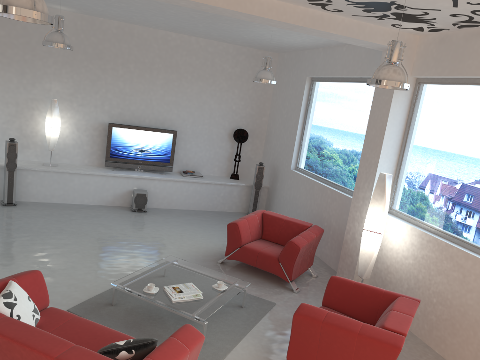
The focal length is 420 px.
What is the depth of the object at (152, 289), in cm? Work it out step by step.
Edges: (143, 289), (159, 289)
True size ≈ 16.9 cm
Size in pixels = 159 − 143 = 16 px
Depth = focal length × true size ÷ size in pixels = 420 × 16.9 ÷ 16 = 443.6 cm
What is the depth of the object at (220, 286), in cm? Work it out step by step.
Edges: (214, 288), (224, 282)
True size ≈ 13.2 cm
Size in pixels = √((224 − 214)² + (288 − 282)²) = 12 px
Depth = focal length × true size ÷ size in pixels = 420 × 13.2 ÷ 12 = 462.0 cm
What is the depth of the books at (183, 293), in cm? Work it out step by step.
Edges: (167, 294), (200, 290)
True size ≈ 35.6 cm
Size in pixels = √((200 − 167)² + (294 − 290)²) = 33 px
Depth = focal length × true size ÷ size in pixels = 420 × 35.6 ÷ 33 = 453.1 cm
